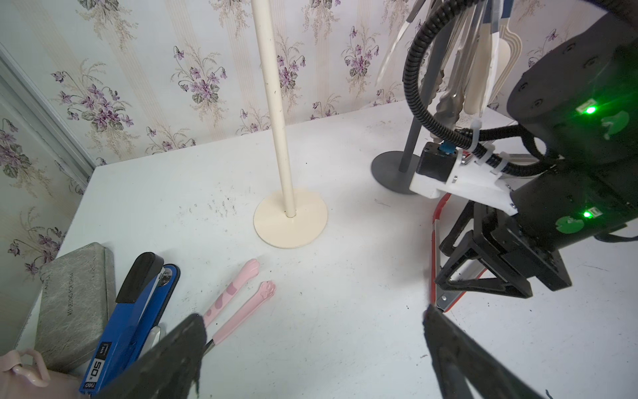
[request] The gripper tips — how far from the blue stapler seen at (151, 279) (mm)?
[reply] 312 mm
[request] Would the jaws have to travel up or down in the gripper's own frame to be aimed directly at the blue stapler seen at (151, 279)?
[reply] down
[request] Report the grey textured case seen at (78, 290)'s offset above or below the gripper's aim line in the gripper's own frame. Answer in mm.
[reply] down: 156 mm
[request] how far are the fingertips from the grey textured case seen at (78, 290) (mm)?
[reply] 391 mm
